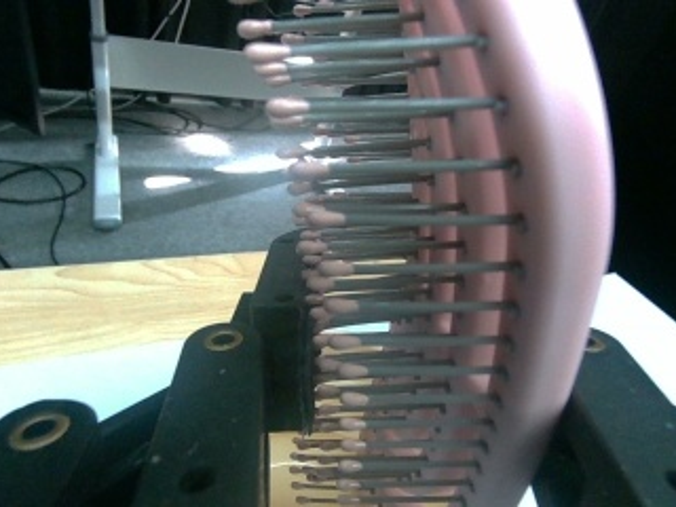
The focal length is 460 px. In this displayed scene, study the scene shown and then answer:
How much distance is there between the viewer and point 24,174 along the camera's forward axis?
4.441 feet

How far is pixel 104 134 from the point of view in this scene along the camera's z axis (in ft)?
4.685

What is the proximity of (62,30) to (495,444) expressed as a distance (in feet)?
6.515

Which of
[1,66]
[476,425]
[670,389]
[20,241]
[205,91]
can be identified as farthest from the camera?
[205,91]

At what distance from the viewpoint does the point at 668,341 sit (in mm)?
386

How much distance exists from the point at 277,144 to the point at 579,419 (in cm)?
191.6

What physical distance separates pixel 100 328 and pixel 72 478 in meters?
0.262

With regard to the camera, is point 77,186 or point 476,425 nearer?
point 476,425

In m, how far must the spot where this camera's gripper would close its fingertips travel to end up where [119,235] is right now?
1.296

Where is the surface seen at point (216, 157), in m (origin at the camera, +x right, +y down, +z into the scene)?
(-0.452, -0.357, 1.701)

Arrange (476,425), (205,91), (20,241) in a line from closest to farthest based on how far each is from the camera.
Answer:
(476,425)
(20,241)
(205,91)

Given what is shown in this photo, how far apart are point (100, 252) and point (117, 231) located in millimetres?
95

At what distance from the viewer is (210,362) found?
69mm

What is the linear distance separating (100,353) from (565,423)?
247 mm

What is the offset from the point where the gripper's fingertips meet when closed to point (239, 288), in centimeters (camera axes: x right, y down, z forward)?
(-8.1, 1.8, 22.4)

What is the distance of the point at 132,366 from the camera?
24.7cm

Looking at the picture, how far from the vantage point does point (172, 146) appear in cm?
168.2

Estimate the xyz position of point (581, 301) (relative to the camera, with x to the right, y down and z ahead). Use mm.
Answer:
(30, 6, 56)

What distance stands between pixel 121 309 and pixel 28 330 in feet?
0.171

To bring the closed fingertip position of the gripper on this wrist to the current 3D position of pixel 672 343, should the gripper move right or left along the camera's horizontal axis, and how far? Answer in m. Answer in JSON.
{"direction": "right", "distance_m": 0.273}

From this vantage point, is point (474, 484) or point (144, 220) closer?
point (474, 484)

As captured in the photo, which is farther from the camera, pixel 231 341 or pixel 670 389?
pixel 670 389

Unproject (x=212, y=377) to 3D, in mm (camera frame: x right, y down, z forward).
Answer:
(-18, 18, 65)

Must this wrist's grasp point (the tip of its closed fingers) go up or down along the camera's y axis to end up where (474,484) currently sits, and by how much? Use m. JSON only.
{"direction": "down", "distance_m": 0.030}

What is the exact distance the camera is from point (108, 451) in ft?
0.196

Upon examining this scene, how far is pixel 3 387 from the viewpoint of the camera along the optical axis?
0.221 metres

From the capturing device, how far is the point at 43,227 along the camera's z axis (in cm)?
120.9
